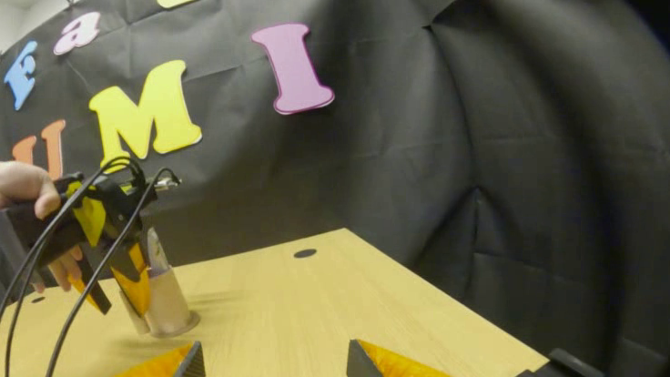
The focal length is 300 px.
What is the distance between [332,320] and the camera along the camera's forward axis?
1.097 feet

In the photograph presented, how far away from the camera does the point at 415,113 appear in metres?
0.749

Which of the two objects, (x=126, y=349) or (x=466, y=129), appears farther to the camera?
(x=466, y=129)

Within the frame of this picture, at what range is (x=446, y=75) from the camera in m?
0.737

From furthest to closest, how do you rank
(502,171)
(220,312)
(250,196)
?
(250,196) > (502,171) > (220,312)

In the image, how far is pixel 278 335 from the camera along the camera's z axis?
12.53 inches

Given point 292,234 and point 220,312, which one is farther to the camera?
point 292,234

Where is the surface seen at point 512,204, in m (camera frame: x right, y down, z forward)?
(0.453, 0.030, 0.637)

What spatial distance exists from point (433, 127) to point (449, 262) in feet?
1.385

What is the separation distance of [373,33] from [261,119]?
45.5 cm

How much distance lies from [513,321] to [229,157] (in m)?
0.951

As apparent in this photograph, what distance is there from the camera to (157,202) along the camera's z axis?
71.2cm

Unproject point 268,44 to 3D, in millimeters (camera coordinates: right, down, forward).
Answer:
(-167, -479, 732)

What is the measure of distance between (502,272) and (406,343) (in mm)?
575

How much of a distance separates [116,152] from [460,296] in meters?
1.174

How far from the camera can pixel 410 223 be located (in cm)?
76.6

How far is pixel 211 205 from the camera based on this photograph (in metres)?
0.741

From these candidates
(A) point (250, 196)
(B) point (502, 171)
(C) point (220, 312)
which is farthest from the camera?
(A) point (250, 196)

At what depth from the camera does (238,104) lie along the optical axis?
736mm

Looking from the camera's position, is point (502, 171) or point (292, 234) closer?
point (502, 171)

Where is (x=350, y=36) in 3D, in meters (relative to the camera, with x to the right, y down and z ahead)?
(0.068, -0.508, 0.755)

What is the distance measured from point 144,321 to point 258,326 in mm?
187

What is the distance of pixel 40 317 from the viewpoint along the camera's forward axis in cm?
35.7
